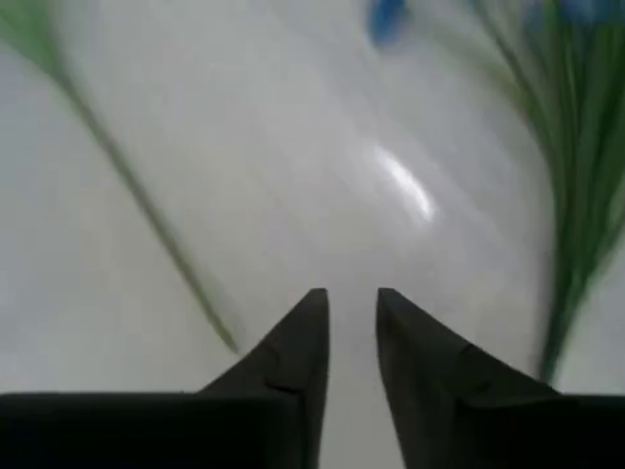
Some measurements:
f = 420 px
Q1. How far is the spot at pixel column 219, row 332 to the spot at pixel column 546, row 146?
Options: 101 mm | 168 mm
A1. 168 mm

Q2. Depth comparison between the spot at pixel column 546, row 146 and the spot at pixel column 194, row 112: which is farther?
Options: the spot at pixel column 546, row 146 | the spot at pixel column 194, row 112
A2. the spot at pixel column 194, row 112

Q3. So how far away from us is the spot at pixel column 29, row 304 in this picture?
Options: 137 mm | 223 mm
A3. 223 mm

Q4. Where along the depth axis is the spot at pixel column 356, row 117, counting from the camera?
Options: 124 mm | 50 mm | 78 mm | 196 mm
A4. 196 mm

